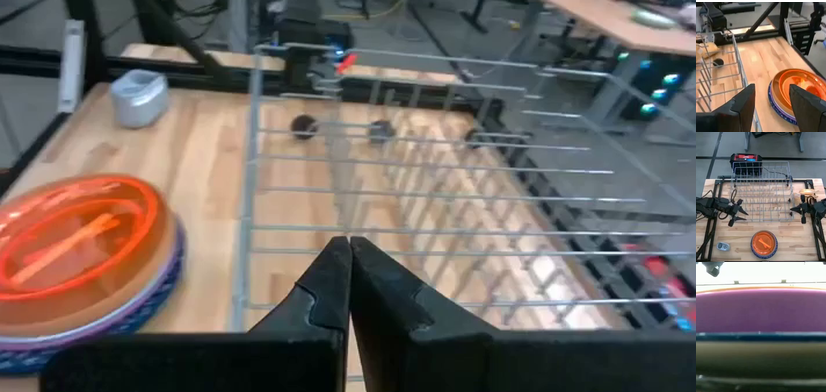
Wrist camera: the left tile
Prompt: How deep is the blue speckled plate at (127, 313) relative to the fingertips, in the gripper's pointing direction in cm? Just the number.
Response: 16.7

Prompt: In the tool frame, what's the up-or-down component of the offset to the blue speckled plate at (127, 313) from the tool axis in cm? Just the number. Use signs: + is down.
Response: +15.6

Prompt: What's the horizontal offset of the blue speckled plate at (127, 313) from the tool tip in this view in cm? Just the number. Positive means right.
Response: -17.7

